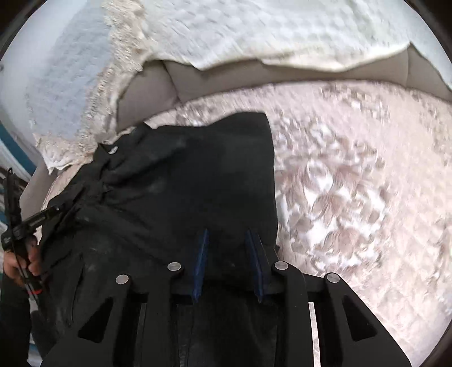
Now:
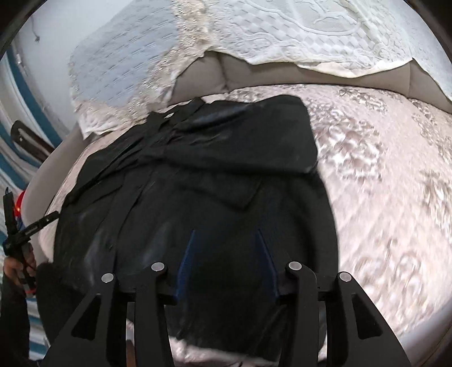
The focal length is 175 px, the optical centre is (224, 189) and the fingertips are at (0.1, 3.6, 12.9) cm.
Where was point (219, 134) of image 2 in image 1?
[151, 186]
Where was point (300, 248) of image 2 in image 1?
out of view
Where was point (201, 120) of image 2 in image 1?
[129, 169]
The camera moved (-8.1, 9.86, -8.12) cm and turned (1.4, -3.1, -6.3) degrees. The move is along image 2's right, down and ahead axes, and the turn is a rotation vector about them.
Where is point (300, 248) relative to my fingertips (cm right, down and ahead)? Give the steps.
Same point in image 1: out of view, so can't triangulate
Depth ≈ 14.0 cm
Right of the camera ≈ 6.8 cm
Down from the camera ≈ 5.3 cm
From the fingertips = (right, down, depth) − fingertips = (6.8, 5.3, 14.0) − (0.1, 3.6, 12.9) = (6.7, 1.7, 1.1) cm
Between the fingers? no
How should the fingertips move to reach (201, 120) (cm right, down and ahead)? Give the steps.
Same point in image 1: (129, 169)
Lens distortion: too large to triangulate
Depth ≈ 32.9 cm
Right of the camera ≈ -4.7 cm
Down from the camera ≈ -13.8 cm
From the fingertips = (right, down, depth) − fingertips = (-4.7, -13.8, 32.9) − (0.1, 3.6, 12.9) = (-4.8, -17.4, 20.0) cm
Between the fingers? no
